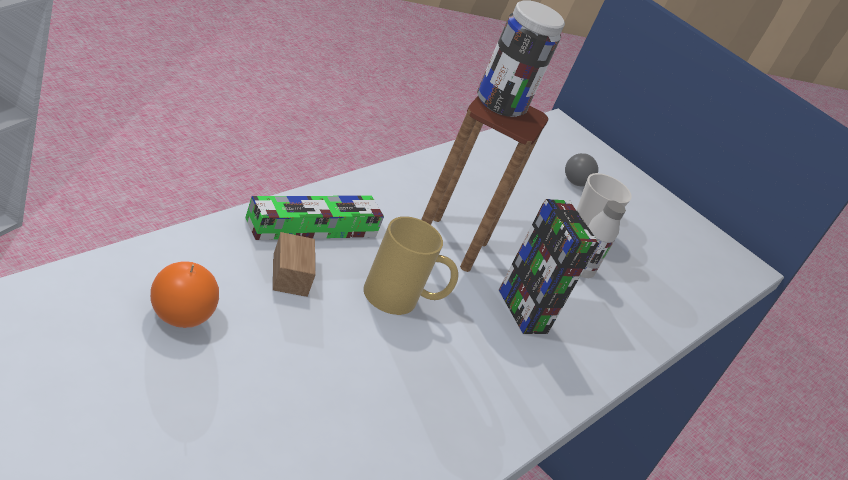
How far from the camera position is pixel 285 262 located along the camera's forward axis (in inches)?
50.37

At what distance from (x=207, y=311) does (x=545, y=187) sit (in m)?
0.738

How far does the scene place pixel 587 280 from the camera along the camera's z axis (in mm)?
1549

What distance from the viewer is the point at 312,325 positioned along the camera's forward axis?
1.267 m

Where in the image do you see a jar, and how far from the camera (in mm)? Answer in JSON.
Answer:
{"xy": [520, 58], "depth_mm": 1304}

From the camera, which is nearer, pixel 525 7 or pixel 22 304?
pixel 22 304

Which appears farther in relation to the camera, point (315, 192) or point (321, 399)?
point (315, 192)

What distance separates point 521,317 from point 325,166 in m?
1.569

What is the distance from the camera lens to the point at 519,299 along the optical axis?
1404mm

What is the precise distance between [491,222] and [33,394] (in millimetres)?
639

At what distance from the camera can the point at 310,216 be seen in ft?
4.499

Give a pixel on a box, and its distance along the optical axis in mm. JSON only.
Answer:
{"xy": [547, 266], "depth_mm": 1347}

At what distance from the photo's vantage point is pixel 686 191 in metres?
1.842

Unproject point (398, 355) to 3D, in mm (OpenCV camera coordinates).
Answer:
(-32, 144, 1278)

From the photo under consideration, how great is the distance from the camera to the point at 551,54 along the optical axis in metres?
1.316

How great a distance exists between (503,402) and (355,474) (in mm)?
247

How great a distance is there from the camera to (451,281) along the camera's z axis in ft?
4.345

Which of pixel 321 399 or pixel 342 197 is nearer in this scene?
pixel 321 399

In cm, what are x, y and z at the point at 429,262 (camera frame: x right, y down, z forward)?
(0.7, 2.8, 129.4)
